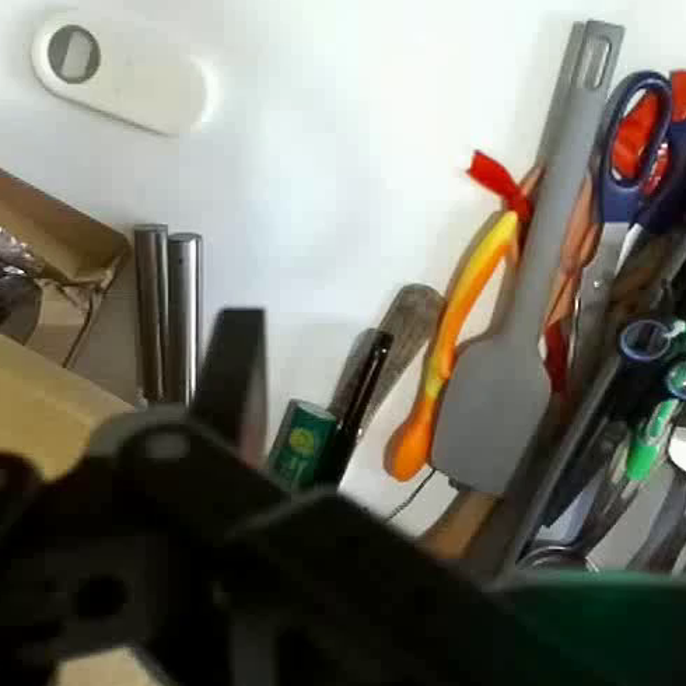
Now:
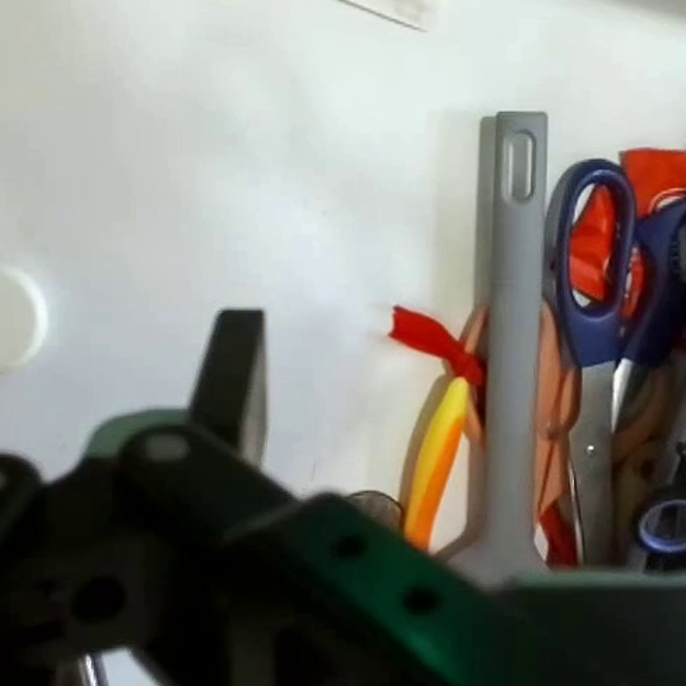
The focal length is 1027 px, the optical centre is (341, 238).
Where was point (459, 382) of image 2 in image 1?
[511, 216]
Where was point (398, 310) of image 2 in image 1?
[477, 153]
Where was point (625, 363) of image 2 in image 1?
[636, 227]
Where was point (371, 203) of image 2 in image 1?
[477, 69]
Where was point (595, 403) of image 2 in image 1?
[607, 252]
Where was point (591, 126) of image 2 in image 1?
[654, 44]
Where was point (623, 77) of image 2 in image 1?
out of view
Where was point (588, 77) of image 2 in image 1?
[662, 9]
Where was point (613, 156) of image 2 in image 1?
[666, 72]
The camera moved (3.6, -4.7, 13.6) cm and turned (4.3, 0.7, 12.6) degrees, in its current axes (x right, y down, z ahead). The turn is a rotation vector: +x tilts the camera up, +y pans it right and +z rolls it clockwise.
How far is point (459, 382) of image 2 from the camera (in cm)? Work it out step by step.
Same point in image 1: (511, 216)
Lens distortion: small
With the camera's turn undone = (511, 216) rotated by (-4.3, -0.7, -12.6) degrees = (498, 257)
Disparity in y = 257 - 382 = -125 px
Pixels from centre = 257 - 238 = 19 px
Depth = (focal length * move down - pixels from centre * move ahead) / disparity = (1027 * (-4.7) - 19 * 13.6) / (-125) = (-4826.9 - 258.4) / (-125) = -5085.3 / (-125) = 40.7 cm
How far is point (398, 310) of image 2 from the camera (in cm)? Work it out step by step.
Same point in image 1: (477, 153)
Lens distortion: small
With the camera's turn undone = (477, 153) rotated by (-4.3, -0.7, -12.6) degrees = (451, 204)
Disparity in y = 204 - 310 = -106 px
Pixels from centre = 204 - 238 = -34 px
Depth = (focal length * move down - pixels from centre * move ahead) / disparity = (1027 * (-4.7) - (-34) * 13.6) / (-106) = (-4826.9 - (-462.4)) / (-106) = -4364.5 / (-106) = 41.2 cm
